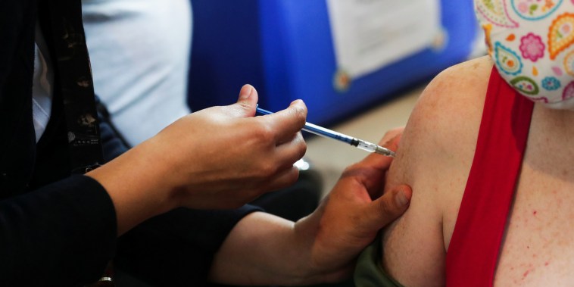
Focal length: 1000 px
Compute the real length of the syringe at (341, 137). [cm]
11.5 cm end to end.
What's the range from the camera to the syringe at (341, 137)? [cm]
81.4 cm or so.
